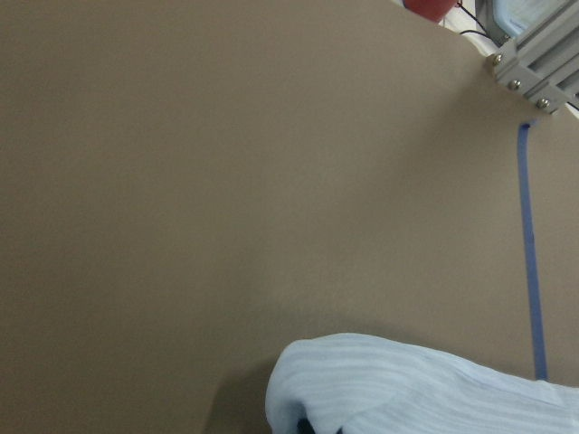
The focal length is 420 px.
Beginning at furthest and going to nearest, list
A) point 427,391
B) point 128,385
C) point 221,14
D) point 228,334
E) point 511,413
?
1. point 221,14
2. point 511,413
3. point 427,391
4. point 228,334
5. point 128,385

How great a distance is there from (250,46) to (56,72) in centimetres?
10.9

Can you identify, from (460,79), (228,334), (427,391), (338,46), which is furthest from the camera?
(460,79)

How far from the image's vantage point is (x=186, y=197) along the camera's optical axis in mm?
197

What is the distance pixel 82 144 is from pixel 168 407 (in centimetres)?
11.8

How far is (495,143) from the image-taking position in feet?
1.051

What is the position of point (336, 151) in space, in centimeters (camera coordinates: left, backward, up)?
(-2.7, -24.9, 4.0)

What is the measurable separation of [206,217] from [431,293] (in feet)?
0.428

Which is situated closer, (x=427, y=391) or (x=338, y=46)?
(x=427, y=391)

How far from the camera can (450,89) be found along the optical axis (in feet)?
1.065

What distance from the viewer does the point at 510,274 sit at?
268 mm

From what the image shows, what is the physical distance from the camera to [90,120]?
7.59 inches

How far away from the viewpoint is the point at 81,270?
166 mm

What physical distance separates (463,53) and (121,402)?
353mm

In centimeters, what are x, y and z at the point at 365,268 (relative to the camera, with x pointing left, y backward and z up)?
(-4.0, -22.2, -2.6)

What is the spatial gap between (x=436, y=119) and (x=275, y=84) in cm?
12.5

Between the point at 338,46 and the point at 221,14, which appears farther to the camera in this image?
the point at 338,46

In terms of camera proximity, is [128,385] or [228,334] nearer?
[128,385]

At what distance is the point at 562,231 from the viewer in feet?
1.019

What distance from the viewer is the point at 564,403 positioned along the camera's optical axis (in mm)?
237

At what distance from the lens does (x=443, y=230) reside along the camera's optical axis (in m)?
0.259

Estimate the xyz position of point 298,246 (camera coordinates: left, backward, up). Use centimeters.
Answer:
(-0.4, -21.1, -1.4)

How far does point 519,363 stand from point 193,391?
7.24 inches
